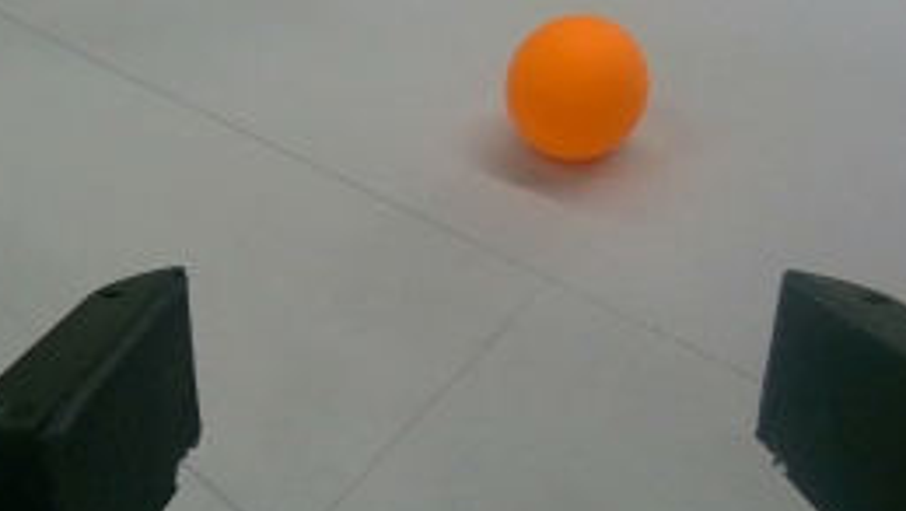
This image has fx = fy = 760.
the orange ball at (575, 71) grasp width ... 4 centimeters.
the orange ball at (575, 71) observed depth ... 20 centimeters.
